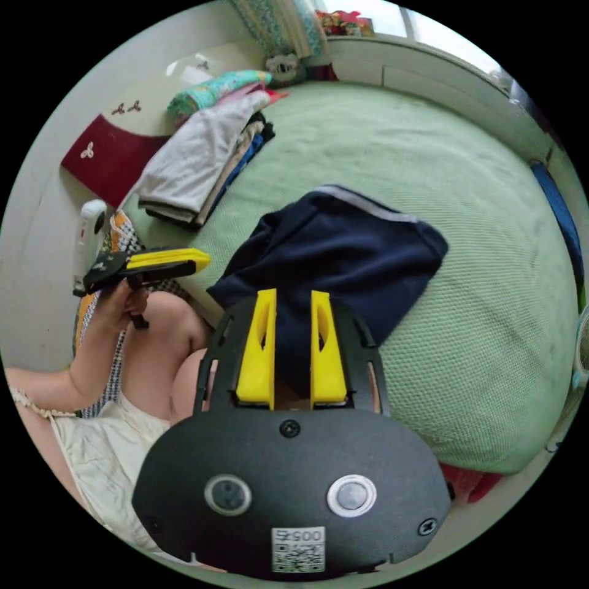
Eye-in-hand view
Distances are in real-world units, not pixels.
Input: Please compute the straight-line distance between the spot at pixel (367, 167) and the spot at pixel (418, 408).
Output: The spot at pixel (367, 167) and the spot at pixel (418, 408) are 438 millimeters apart.
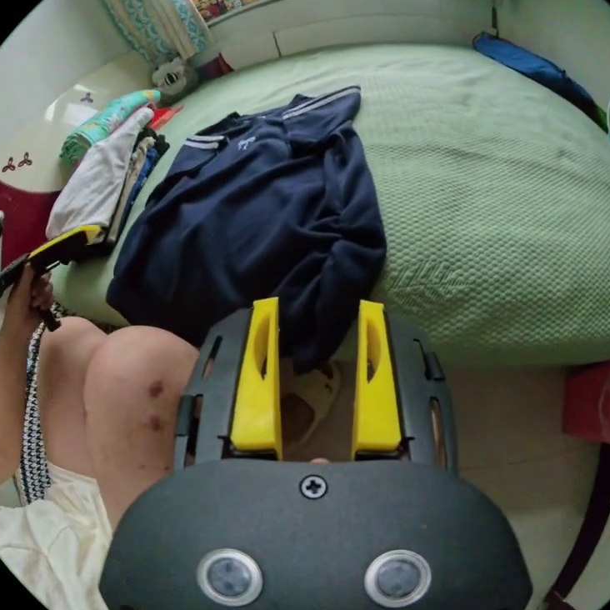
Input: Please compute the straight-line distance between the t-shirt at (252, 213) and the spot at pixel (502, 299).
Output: The t-shirt at (252, 213) and the spot at pixel (502, 299) are 297 millimeters apart.
